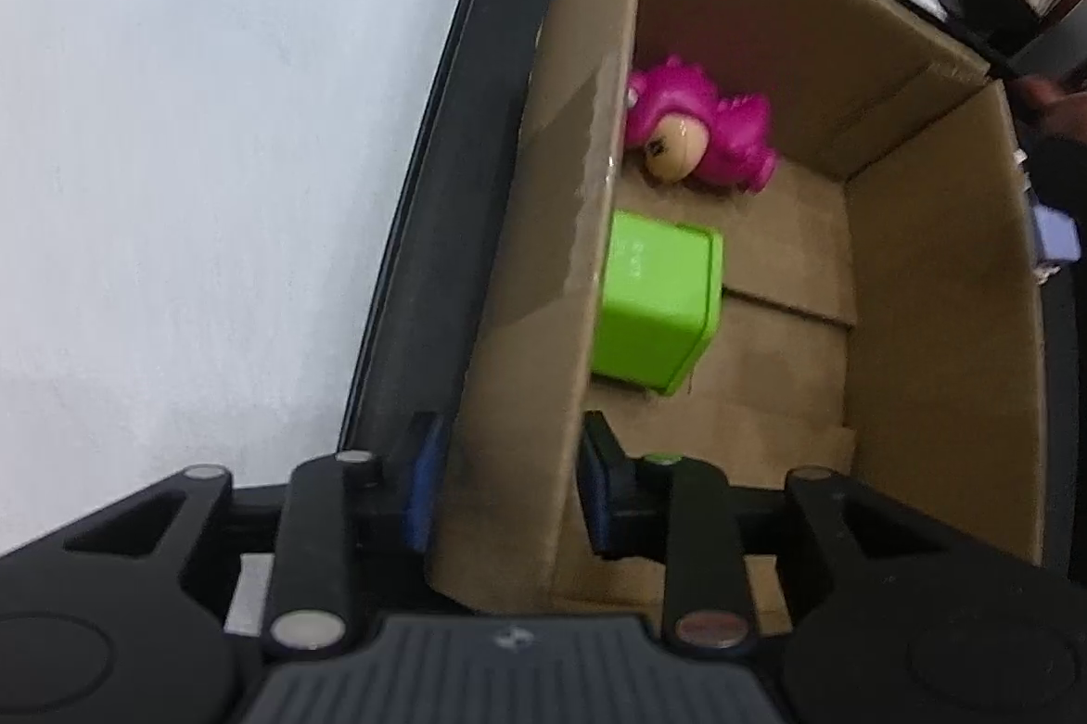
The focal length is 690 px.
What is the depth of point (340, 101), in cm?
24.4
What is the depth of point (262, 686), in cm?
5.1
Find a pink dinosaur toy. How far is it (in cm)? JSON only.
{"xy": [701, 133], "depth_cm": 23.1}
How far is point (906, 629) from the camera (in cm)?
5.4
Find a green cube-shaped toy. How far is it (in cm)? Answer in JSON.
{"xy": [655, 299], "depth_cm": 18.7}
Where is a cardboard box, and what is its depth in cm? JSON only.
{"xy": [947, 313], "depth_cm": 21.0}
